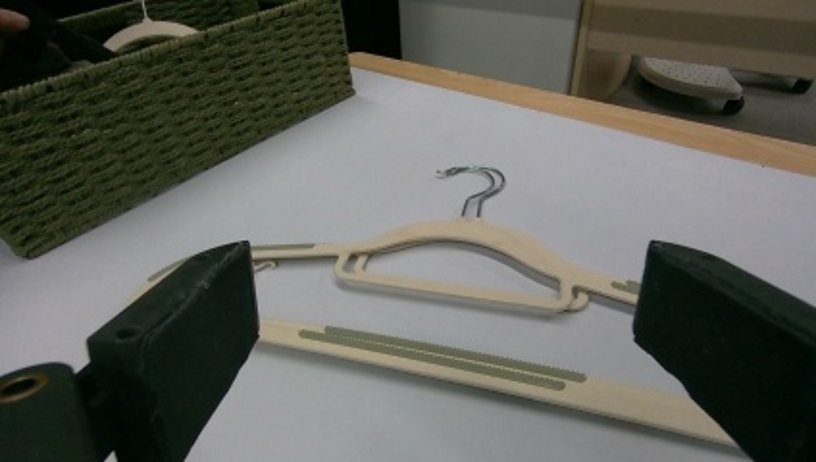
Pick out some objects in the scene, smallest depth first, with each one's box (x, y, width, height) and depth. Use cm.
- beige clothes hanger: [252, 166, 387, 146], 26.3 cm
- green woven basket: [0, 0, 354, 258], 33.7 cm

